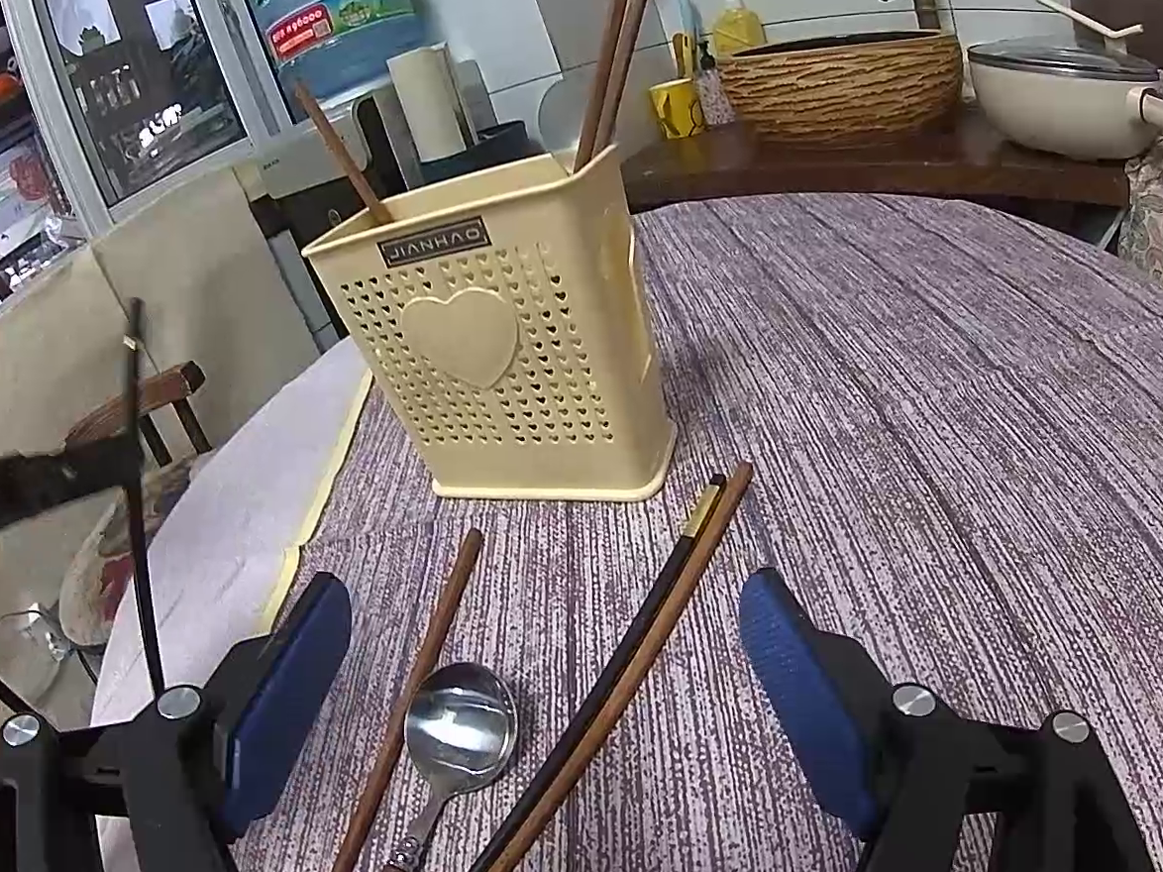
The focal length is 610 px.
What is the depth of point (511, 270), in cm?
23.1
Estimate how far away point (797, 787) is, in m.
0.152
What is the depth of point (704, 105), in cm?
99.2
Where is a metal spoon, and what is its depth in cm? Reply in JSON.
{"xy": [462, 724], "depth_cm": 18.8}
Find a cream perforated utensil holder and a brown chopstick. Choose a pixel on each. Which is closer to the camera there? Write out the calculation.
Cream perforated utensil holder: at (494, 312), depth ~ 24.7 cm
Brown chopstick: at (468, 554), depth ~ 28.6 cm
Depths: 24.7 < 28.6
Answer: cream perforated utensil holder
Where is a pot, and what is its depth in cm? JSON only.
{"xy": [1017, 93], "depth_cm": 45.9}
